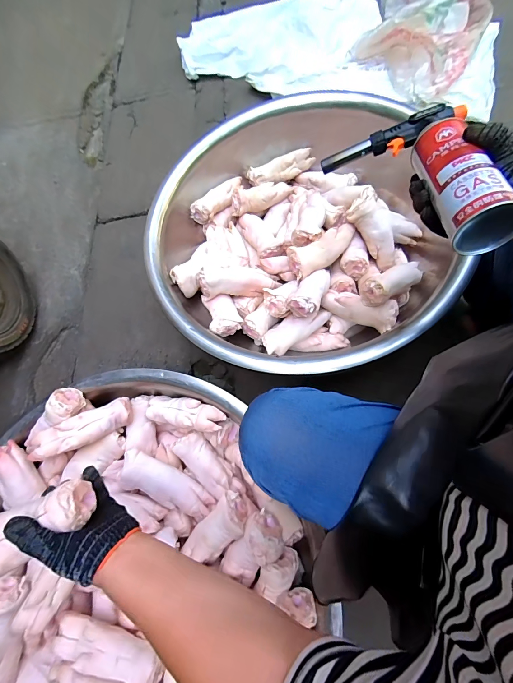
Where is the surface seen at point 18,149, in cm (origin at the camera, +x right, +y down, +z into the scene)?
(-94.4, -76.3, 122.5)

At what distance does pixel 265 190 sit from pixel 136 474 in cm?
75.3

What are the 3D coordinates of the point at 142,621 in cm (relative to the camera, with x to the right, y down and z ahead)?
(-10.6, 26.1, 28.8)

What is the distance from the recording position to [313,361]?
57.4cm

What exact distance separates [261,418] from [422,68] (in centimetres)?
129.5

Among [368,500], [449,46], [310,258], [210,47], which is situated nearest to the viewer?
[368,500]

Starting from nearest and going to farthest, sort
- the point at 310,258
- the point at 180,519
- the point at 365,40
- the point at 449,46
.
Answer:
the point at 180,519
the point at 310,258
the point at 449,46
the point at 365,40

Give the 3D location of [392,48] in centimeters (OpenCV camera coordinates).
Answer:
(47.5, -102.3, 107.6)

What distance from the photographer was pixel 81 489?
35.8cm

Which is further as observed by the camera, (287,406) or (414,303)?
(414,303)

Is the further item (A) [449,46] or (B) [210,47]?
(B) [210,47]

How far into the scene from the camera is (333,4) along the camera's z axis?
1235mm

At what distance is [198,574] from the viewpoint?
316mm

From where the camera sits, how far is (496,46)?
1026 millimetres

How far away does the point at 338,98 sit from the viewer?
778 millimetres

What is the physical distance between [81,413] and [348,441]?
1.641ft

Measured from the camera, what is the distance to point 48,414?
1.845 ft

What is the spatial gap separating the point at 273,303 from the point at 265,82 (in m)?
0.94

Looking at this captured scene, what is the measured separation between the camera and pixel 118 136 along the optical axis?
1.19m

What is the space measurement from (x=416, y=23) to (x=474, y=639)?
1.58m

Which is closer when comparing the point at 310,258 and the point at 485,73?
the point at 310,258

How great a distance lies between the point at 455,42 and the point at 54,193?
1409 millimetres

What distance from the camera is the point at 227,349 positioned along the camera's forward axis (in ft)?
2.02
